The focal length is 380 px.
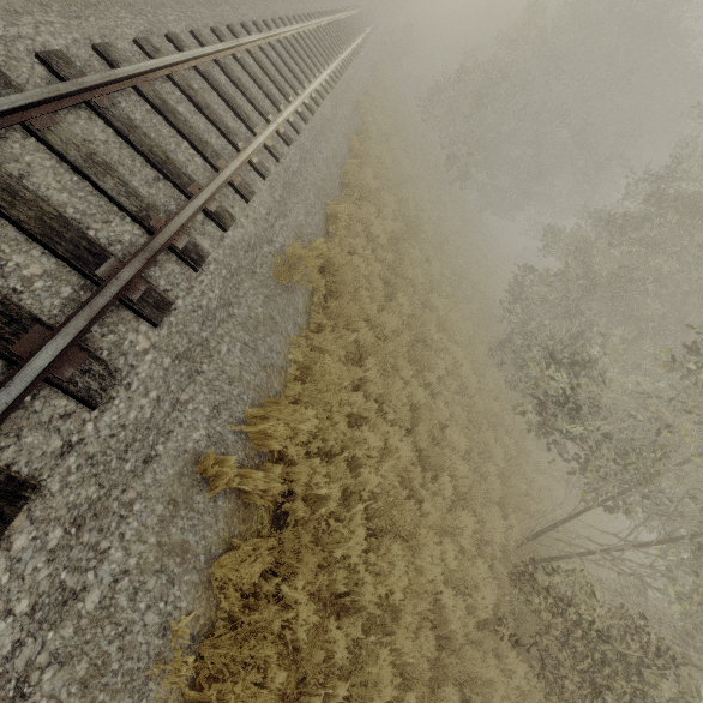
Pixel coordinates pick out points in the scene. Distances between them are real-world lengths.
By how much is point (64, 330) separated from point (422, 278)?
11353mm

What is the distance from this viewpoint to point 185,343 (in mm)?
3838

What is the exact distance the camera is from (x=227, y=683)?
9.26 ft

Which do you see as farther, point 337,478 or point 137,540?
point 337,478

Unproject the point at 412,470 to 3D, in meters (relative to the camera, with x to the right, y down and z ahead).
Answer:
(1.09, 2.15, 7.03)

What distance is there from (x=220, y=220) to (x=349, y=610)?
206 inches

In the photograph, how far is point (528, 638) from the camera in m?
7.17

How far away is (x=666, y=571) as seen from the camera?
7162mm

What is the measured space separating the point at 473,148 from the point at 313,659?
91.6 feet

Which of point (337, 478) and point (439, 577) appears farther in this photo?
point (439, 577)

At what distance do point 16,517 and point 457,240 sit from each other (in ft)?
67.0

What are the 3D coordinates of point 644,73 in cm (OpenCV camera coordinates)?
(1522, -1444, 1991)

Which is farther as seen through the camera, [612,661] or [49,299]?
[612,661]

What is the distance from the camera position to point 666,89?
20123 mm

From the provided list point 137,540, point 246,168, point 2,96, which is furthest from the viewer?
point 246,168

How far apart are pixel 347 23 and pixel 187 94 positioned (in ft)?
78.6

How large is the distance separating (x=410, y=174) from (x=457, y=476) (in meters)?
16.0

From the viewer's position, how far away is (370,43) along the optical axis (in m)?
28.5

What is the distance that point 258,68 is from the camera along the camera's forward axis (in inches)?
337

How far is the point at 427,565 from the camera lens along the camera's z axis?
18.7 feet

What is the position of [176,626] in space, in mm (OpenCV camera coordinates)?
(-1250, 1966, 2768)

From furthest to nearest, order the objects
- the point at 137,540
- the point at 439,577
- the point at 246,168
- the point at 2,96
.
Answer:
the point at 246,168, the point at 439,577, the point at 2,96, the point at 137,540

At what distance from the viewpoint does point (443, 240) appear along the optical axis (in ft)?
58.7
